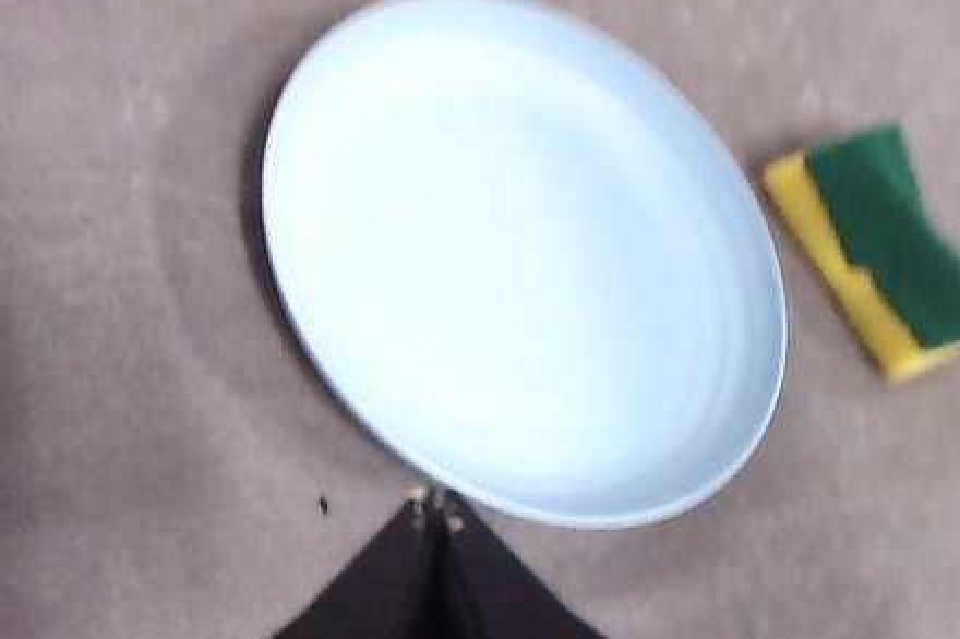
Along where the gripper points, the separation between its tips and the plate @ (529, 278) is 23.5 cm.
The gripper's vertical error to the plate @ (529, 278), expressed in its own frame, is 3.8 cm down.
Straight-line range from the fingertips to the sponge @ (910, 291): 35.9 cm.
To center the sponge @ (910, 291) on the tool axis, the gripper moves 19.9 cm right and 6.2 cm down.
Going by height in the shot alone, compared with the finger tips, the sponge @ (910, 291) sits higher.
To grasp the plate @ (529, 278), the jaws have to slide right.
